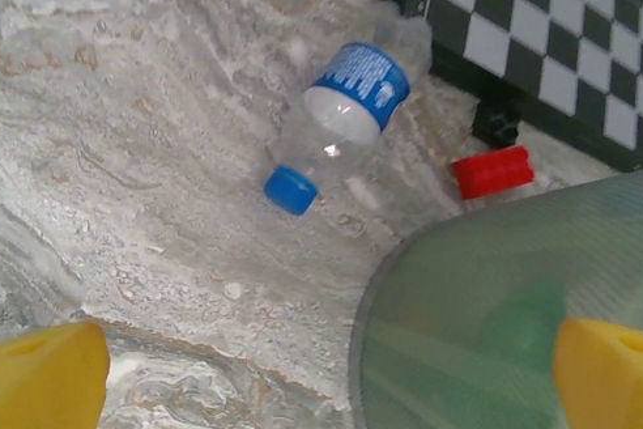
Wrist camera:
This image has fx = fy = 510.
Prompt: Suppose someone pokes the chessboard at [540, 29] so it slides left in the picture; does it go toward the centre or away from the centre of the frame? Answer in JSON.
Response: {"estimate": "toward the centre"}

Prompt: If a spotlight crossed the photo starting at the right edge, would it light the chessboard at [540, 29] after or before lighting the centre? Answer in JSON.
Response: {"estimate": "before"}

